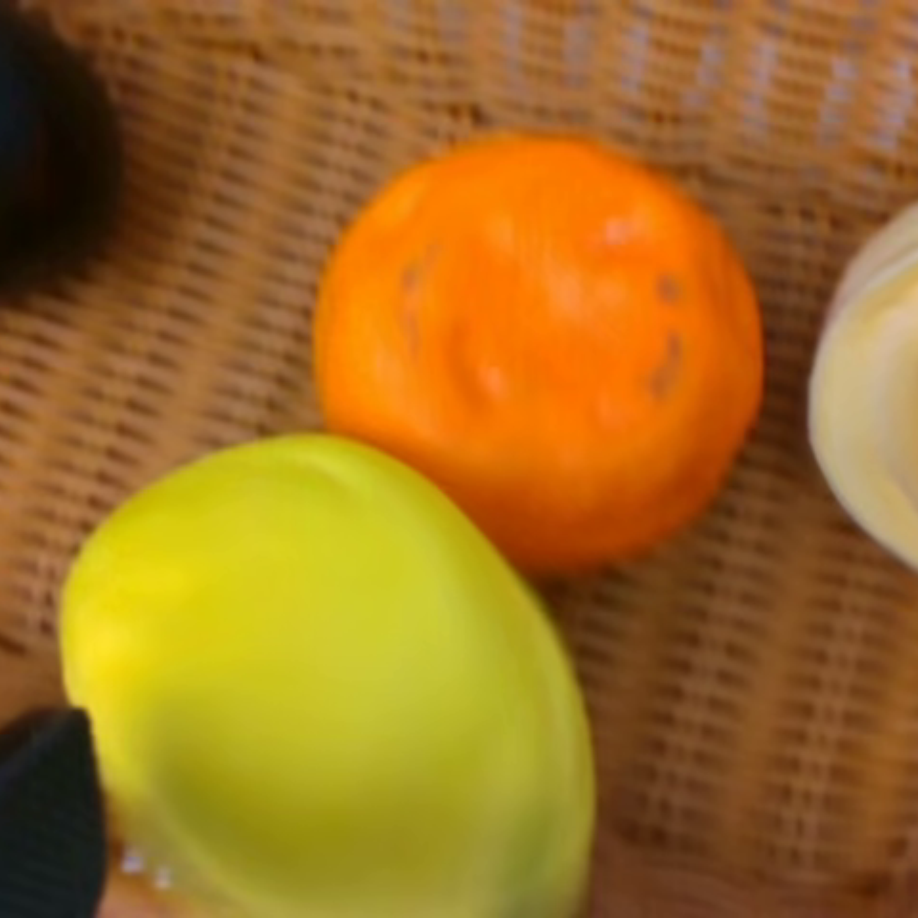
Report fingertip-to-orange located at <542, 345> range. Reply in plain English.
Straight-line range from the fingertips to the orange located at <542, 345>: 0.076 m.
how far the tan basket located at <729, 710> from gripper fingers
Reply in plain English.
Measured at the fingertips, my distance to the tan basket located at <729, 710> is 0.115 m.
